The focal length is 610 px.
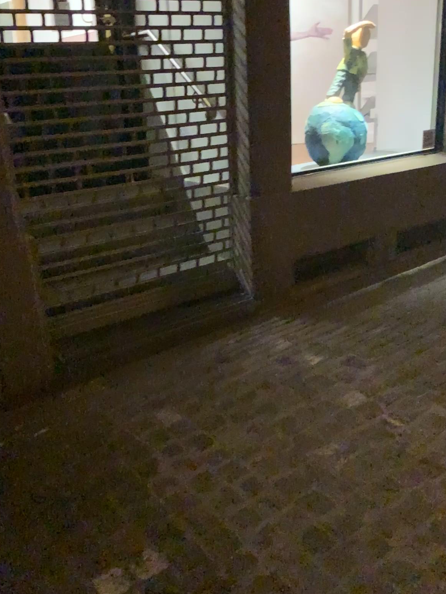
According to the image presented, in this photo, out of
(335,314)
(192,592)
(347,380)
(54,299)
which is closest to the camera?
(192,592)

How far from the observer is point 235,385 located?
2631mm

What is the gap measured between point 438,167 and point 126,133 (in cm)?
217

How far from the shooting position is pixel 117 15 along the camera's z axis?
8.64 ft

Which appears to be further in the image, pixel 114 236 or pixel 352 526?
pixel 114 236

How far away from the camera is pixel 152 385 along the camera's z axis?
266cm

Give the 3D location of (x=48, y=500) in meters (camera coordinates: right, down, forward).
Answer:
(-0.58, 0.68, 2.02)

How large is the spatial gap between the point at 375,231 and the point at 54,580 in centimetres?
272

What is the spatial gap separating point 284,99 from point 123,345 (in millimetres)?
1446

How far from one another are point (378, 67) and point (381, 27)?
0.88 feet

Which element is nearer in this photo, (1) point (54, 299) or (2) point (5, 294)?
(2) point (5, 294)

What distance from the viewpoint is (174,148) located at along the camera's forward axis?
9.74 ft

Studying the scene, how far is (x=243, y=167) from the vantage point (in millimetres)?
3118

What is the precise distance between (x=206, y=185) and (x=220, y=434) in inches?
54.5

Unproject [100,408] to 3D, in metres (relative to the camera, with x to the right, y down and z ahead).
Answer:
(-0.51, 0.46, 2.53)

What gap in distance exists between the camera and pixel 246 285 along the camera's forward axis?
3.26 meters

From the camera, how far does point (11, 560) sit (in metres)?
1.79

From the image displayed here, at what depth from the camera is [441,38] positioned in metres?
3.89

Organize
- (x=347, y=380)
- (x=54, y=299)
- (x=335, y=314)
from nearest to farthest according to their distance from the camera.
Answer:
(x=347, y=380)
(x=54, y=299)
(x=335, y=314)

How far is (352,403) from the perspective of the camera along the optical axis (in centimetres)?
245

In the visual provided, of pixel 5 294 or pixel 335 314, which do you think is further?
pixel 335 314

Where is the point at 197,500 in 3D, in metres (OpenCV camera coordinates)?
(-0.08, 0.66, 1.99)

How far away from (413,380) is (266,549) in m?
1.11
